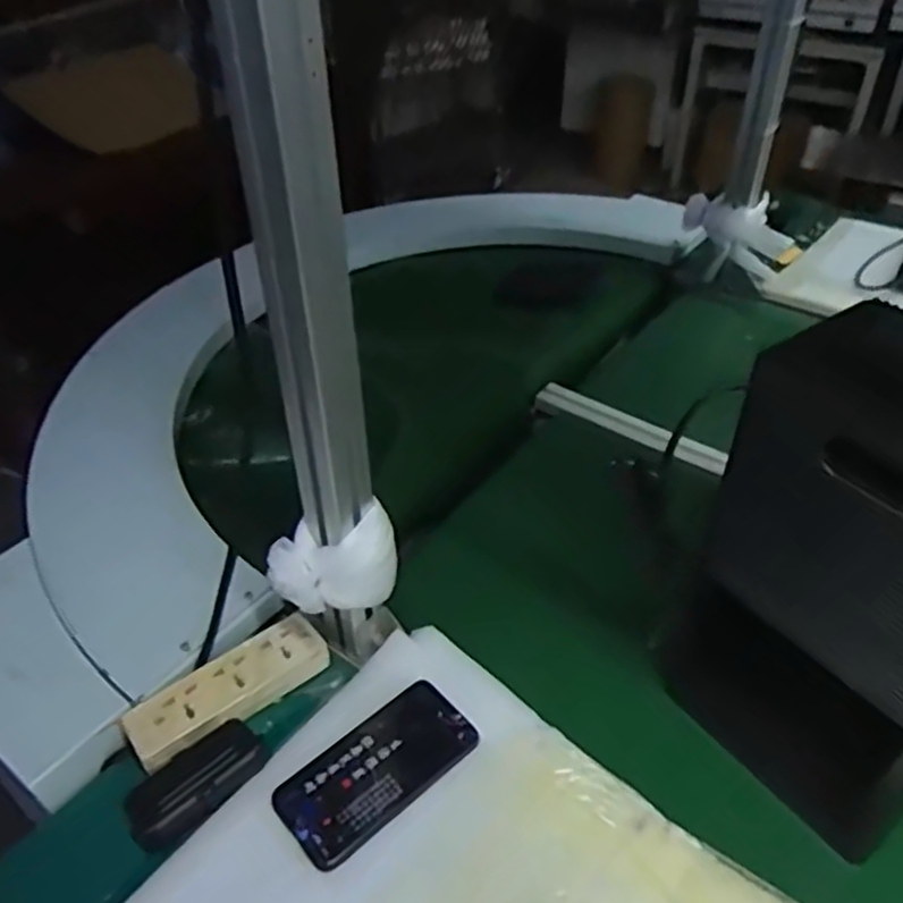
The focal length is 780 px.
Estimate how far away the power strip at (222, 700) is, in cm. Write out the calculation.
Edge pixels: (131, 747), (321, 635)
Real size across the line of sight: about 18.6 cm
Size in pixels = sqrt((321 - 131)^2 + (747 - 635)^2) = 221 px
Distance = focal length * real size / size in pixels = 780 * 18.6 / 221 = 65.6 cm
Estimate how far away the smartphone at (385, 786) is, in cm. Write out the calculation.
Edge pixels: (294, 837), (453, 705)
Real size across the line of sight: about 16.2 cm
Size in pixels = sqrt((453 - 294)^2 + (837 - 705)^2) = 207 px
Distance = focal length * real size / size in pixels = 780 * 16.2 / 207 = 61.0 cm
